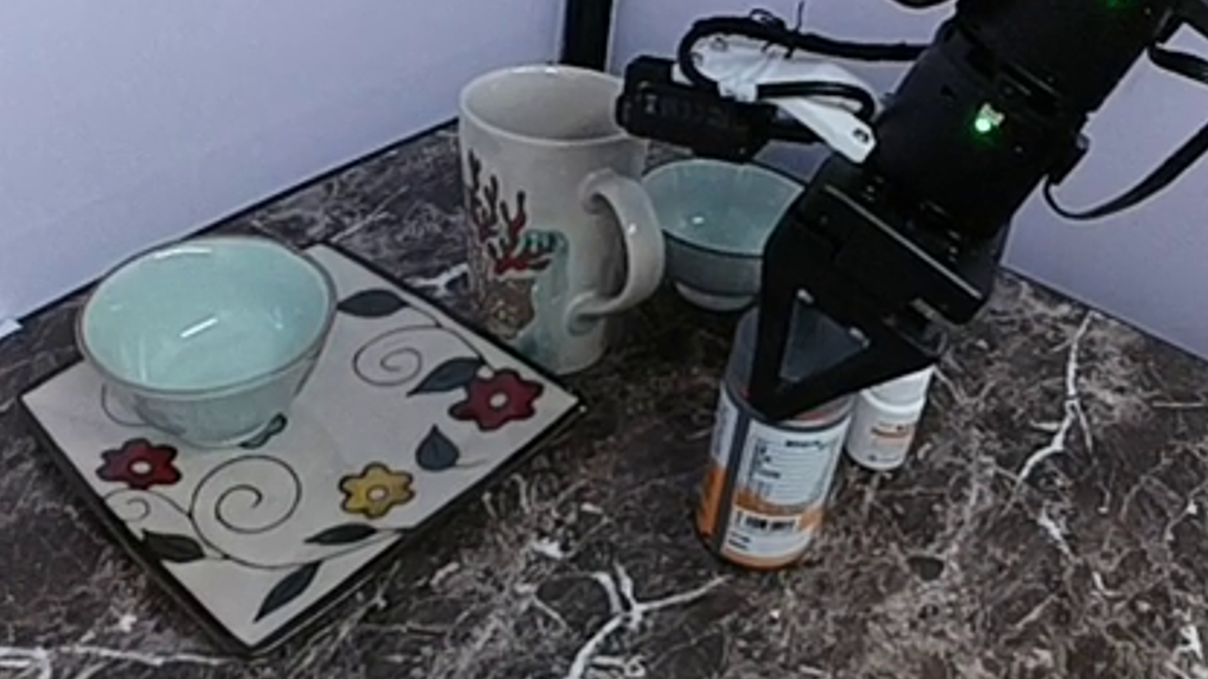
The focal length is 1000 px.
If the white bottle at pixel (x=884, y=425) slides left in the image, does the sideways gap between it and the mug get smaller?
Yes.
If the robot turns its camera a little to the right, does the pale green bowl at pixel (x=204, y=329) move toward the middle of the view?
No.
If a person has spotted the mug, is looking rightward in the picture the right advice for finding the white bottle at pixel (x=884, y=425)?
Yes.
